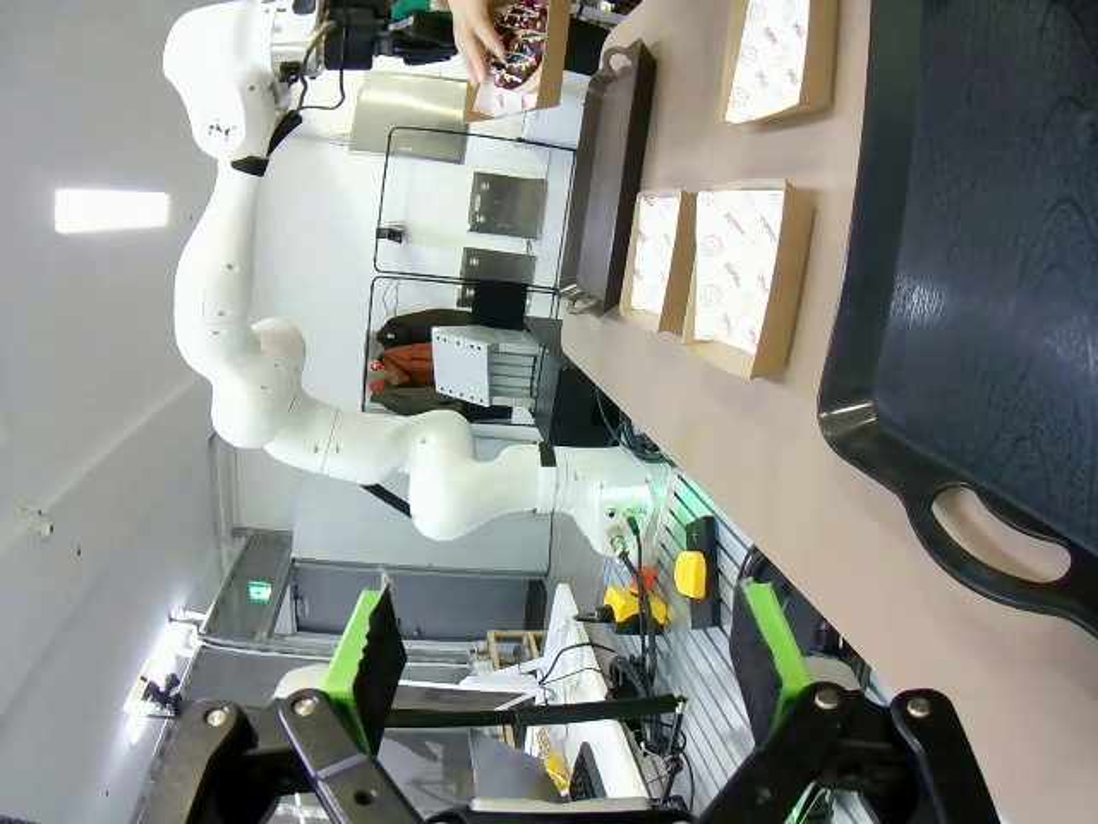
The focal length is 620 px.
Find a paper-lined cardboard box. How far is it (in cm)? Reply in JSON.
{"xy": [661, 241], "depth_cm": 63.1}
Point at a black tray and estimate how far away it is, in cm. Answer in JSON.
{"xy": [963, 368], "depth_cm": 26.0}
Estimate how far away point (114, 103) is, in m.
1.971
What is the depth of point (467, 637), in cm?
489.8
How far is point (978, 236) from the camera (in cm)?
24.7
